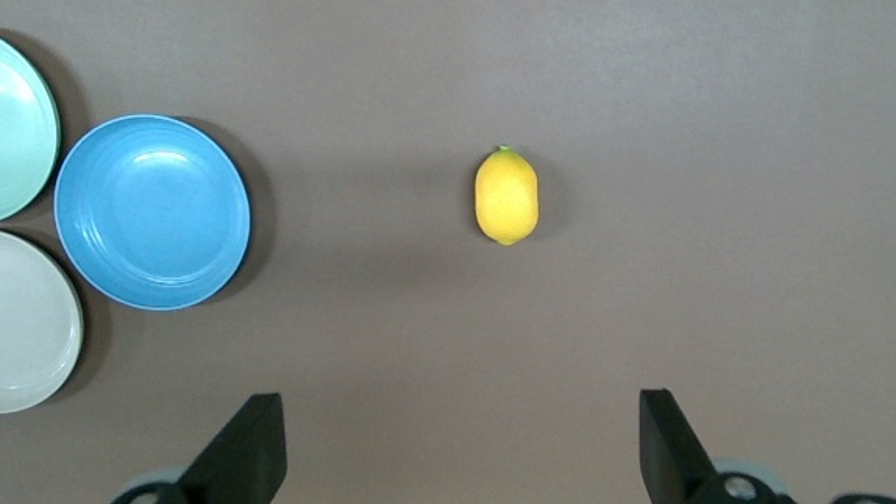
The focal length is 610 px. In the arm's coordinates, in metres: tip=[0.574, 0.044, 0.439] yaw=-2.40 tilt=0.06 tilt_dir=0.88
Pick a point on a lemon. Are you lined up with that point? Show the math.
Lemon: at (504, 178)
Spot straight below the gripper: (512, 195)
Gap right in the image ≈ -0.006 m
Gap up in the image ≈ 0.014 m
Image right, in the arm's axes = (cos(yaw), sin(yaw)) = (cos(-2.40), sin(-2.40)) = (-0.737, -0.675)
Image up, in the arm's axes = (-sin(yaw), cos(yaw)) = (0.675, -0.737)
Move = gap right × image right + gap up × image up = -0.006 × (-0.737, -0.675) + 0.014 × (0.675, -0.737) = (0.014, -0.006) m
New position = tip + move = (0.574, 0.044) + (0.014, -0.006) = (0.588, 0.038) m
Length of the move = √(0.014² + (-0.006)²) = 0.015 m
Lined up (within 0.02 m)? 0.015 < 0.02, so yes
